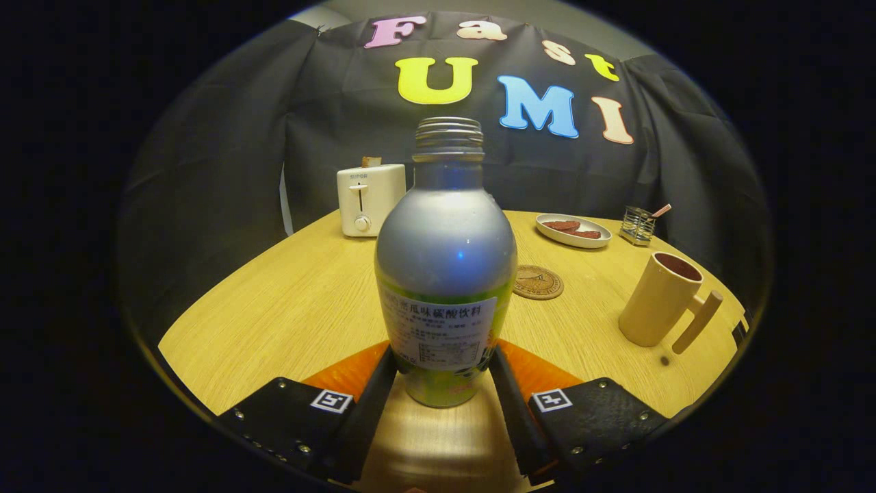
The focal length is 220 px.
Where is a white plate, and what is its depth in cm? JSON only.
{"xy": [567, 238], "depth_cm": 41.3}
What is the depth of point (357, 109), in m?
0.589
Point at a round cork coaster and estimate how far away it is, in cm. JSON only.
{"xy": [536, 281], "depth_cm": 28.5}
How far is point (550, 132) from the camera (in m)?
0.662
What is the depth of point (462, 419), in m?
0.116
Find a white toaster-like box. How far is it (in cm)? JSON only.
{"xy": [372, 187], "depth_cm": 38.0}
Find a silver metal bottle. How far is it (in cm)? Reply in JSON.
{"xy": [445, 257], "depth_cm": 7.3}
